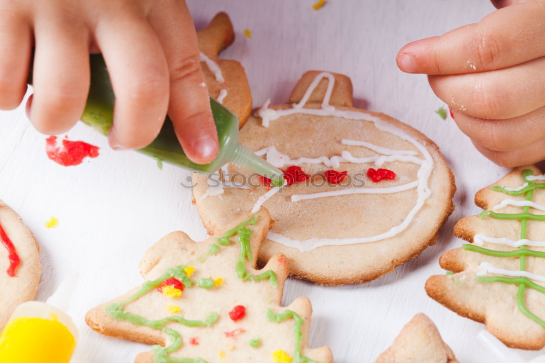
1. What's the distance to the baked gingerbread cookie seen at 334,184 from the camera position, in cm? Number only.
30.5
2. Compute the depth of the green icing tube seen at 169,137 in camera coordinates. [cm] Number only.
25.0
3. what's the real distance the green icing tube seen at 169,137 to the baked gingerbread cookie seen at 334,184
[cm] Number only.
7.8
